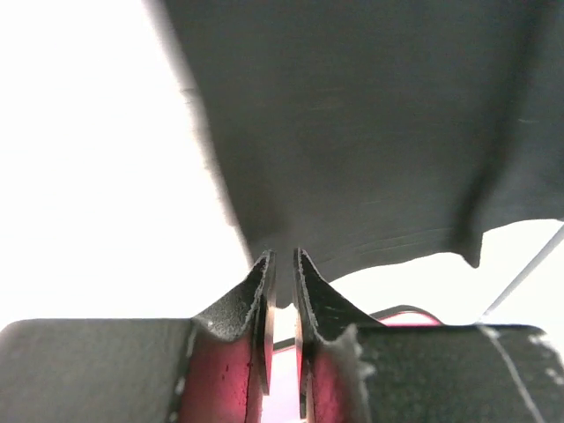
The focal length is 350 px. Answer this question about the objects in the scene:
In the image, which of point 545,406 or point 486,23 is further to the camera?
point 486,23

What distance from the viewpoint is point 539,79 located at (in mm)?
151

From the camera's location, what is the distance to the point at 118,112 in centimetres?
10.9

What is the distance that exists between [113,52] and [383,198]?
0.447ft

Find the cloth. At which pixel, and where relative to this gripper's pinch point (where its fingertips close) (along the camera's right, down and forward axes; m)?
(370, 132), offset (0.037, -0.053, -0.003)

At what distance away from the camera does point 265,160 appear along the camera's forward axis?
14.1 cm

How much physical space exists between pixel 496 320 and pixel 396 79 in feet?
1.31

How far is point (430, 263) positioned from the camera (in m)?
0.25

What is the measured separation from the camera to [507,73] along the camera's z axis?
144 millimetres

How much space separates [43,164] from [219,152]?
59 mm

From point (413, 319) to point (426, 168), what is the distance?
17.0 cm

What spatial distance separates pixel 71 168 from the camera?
118 millimetres

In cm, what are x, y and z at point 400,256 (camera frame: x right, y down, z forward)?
(7.6, 2.9, 23.1)

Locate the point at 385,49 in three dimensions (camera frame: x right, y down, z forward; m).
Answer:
(0.035, -0.057, 0.121)

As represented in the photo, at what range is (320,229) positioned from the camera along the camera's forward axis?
0.605ft

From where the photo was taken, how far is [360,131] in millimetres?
144

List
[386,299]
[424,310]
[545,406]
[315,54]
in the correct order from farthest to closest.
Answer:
[424,310] → [386,299] → [315,54] → [545,406]

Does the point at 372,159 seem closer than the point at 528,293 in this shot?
Yes
